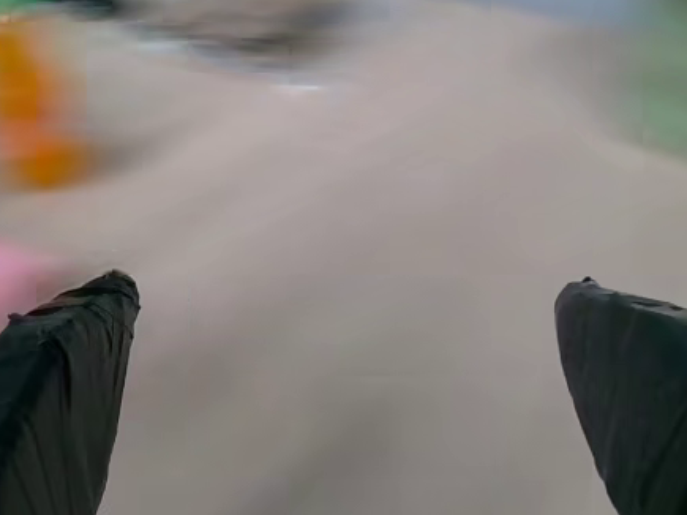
<question>In this picture, how far from the camera is point (634, 318) (cm)? Round it. Return JSON.</question>
<answer>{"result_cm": 8}</answer>
<question>how far is point (634, 318) from point (664, 498) in real life
Use cm. Round it. Return JSON.</question>
<answer>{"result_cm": 2}</answer>
<question>Report the depth value at point (653, 408). Use cm. Round it. Return JSON.</question>
<answer>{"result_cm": 8}</answer>
<question>Which is nearer to us in this shot, point (40, 430) or point (597, 357)? Return JSON.</question>
<answer>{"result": "point (40, 430)"}</answer>
